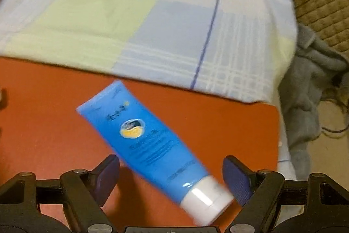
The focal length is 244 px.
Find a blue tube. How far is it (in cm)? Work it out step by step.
Position in the image: (145, 137)
Edges: (137, 174), (175, 133)
Size in the image = √((175 − 137)² + (174 − 133)²) = 56 px
True size ≈ 4.1 cm
Depth = focal length × true size / size in the image = 244 × 4.1 / 56 = 17.9 cm
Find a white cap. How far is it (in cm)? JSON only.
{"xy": [207, 198], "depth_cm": 13.4}
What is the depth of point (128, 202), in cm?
15.8
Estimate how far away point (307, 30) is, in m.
0.490
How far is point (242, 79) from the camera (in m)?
0.221
